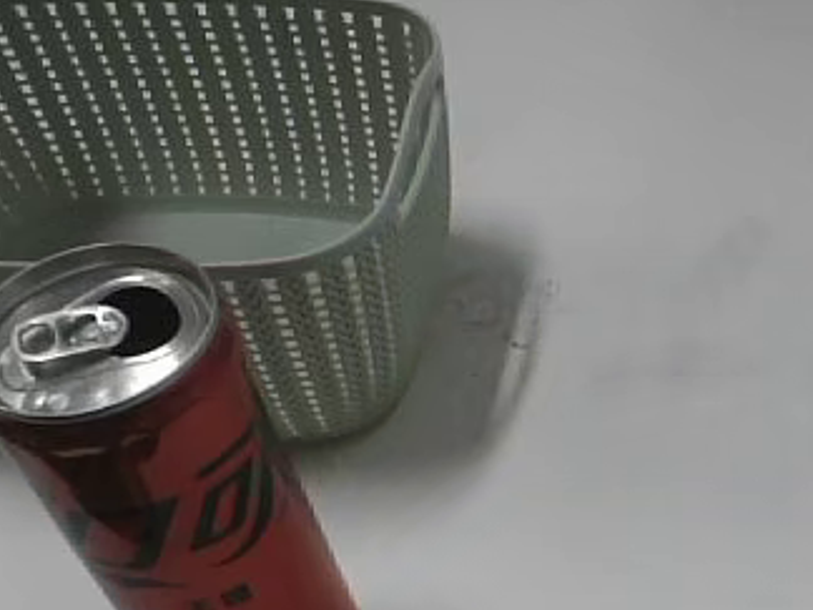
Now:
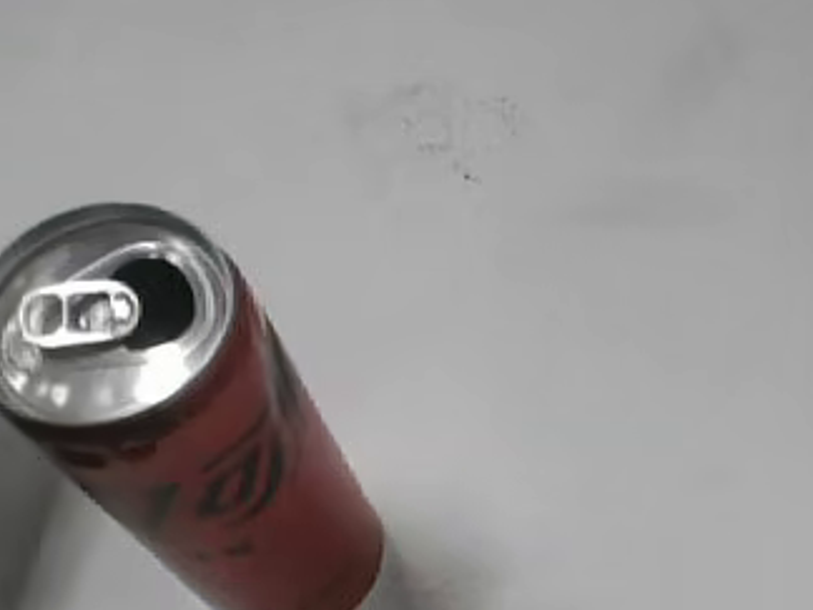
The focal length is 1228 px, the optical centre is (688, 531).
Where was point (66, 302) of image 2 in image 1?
[57, 327]
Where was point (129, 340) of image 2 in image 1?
[119, 349]
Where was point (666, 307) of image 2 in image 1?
[678, 443]
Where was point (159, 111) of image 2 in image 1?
hidden
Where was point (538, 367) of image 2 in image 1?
[548, 499]
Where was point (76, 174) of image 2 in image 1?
hidden
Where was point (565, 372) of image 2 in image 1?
[576, 503]
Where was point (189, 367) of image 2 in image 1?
[177, 377]
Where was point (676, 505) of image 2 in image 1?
out of view
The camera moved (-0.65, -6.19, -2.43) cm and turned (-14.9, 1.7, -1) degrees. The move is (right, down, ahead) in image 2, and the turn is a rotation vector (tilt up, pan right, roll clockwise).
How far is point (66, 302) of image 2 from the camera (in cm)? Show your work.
Same point in image 1: (57, 327)
Lens distortion: small
With the camera's turn undone = (57, 327) rotated by (14.9, -1.7, 1) degrees = (-39, -44)
Shift in y = -44 − 302 = -346 px
Pixels from centre = -44 − 531 = -575 px
Depth = (focal length × move down − pixels from centre × move ahead) / shift = (1228 × (-6.19) − (-575) × (-2.43)) / (-346) = (-7601.32 − 1397.25) / (-346) = -8998.57 / (-346) = 26.0 cm
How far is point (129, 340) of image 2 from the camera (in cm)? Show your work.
Same point in image 1: (119, 349)
Lens distortion: small
With the camera's turn undone = (119, 349) rotated by (14.9, -1.7, 1) degrees = (33, -16)
Shift in y = -16 − 340 = -356 px
Pixels from centre = -16 − 531 = -547 px
Depth = (focal length × move down − pixels from centre × move ahead) / shift = (1228 × (-6.19) − (-547) × (-2.43)) / (-356) = (-7601.32 − 1329.21) / (-356) = -8930.53 / (-356) = 25.1 cm
